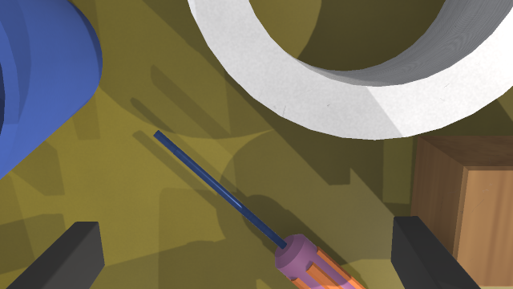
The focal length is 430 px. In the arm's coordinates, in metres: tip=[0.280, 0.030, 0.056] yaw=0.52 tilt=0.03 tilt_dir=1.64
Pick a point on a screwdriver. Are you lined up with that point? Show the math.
Screwdriver: pixel (290, 250)
Where the gripper would land: (247, 218)
Offset right in the picture: about 0.017 m
Offset up in the picture: about -0.008 m
Picture right, in the arm's axes = (cos(yaw), sin(yaw)) = (cos(0.52), sin(0.52)) = (0.868, 0.497)
Picture up, in the arm's axes = (-sin(yaw), cos(yaw)) = (-0.497, 0.868)
Move = offset right * picture right + offset up * picture up = 0.017 * (0.868, 0.497) + (-0.008) * (-0.497, 0.868) = (0.019, 0.002) m
Target = tip + move = (0.280, 0.030) + (0.019, 0.002) = (0.299, 0.032) m
Length of the move = sqrt(0.019^2 + 0.002^2) = 0.019 m
Lined up (within 0.02 m)? 0.019 < 0.02, so yes
